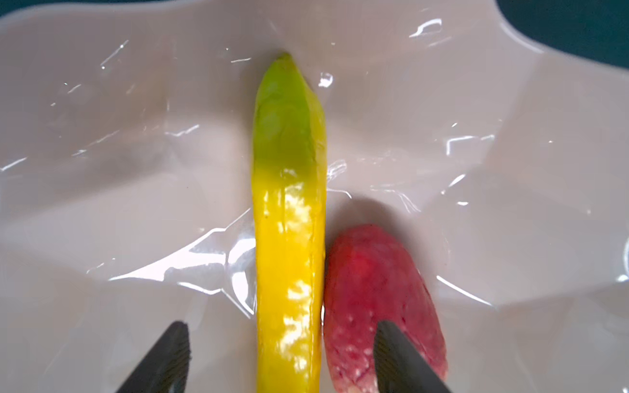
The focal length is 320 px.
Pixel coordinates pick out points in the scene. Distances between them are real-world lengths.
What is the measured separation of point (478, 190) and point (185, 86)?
0.13 meters

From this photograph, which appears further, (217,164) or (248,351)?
(248,351)

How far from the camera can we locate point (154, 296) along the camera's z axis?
146 millimetres

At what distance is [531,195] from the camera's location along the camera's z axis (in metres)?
0.14

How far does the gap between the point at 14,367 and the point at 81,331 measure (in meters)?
0.02

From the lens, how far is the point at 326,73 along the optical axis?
127 millimetres

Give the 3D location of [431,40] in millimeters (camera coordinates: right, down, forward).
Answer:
(44, -57, 124)

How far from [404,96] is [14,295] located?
0.530 feet

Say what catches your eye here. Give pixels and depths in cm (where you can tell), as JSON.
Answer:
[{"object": "strawberry", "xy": [374, 281], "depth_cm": 14.0}, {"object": "banana", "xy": [287, 231], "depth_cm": 11.8}, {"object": "pink scalloped plate", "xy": [73, 130]}]

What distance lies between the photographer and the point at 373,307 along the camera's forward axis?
0.14 metres

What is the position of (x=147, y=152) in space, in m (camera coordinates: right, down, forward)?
(-0.069, -0.017, 0.126)

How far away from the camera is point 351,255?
145 mm

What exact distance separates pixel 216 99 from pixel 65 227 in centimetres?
7.4

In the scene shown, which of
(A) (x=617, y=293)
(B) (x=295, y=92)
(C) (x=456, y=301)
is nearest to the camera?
(B) (x=295, y=92)

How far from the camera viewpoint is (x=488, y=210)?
14.8cm

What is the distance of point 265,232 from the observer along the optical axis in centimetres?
11.9

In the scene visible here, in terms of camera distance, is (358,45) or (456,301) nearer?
(358,45)

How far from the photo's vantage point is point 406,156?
142 mm
